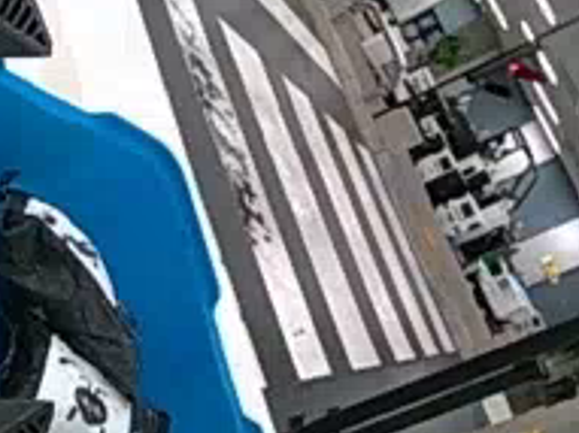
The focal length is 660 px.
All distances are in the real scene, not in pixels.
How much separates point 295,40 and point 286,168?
8.160 feet

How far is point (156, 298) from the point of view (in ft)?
1.46

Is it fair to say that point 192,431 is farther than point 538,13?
No

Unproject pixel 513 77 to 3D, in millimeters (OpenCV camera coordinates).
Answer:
(2400, -1495, 7071)

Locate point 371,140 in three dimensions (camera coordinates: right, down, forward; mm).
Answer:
(889, -825, 7205)

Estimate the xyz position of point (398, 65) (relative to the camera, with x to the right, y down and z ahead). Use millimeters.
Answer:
(1435, -1999, 8712)

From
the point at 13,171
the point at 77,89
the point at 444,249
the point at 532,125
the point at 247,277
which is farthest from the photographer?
the point at 532,125

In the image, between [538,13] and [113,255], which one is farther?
[538,13]

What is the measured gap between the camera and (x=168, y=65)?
9.634 ft

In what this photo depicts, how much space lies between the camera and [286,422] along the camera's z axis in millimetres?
2422

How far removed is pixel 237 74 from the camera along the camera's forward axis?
152.83 inches

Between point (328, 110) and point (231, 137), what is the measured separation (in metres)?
2.90

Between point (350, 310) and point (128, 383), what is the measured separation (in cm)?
348.9

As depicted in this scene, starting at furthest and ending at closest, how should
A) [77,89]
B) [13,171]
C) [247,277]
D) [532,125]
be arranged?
[532,125] → [247,277] → [77,89] → [13,171]

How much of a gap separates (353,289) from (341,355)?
806 millimetres

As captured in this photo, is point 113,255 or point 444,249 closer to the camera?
point 113,255

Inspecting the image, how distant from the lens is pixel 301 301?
10.270ft

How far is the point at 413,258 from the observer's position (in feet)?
21.49

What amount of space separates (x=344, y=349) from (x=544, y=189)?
7.11m

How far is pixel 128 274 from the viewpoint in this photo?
45.4cm

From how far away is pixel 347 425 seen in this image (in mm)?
1674

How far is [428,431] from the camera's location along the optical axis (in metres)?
4.16

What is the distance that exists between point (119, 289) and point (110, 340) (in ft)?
0.33
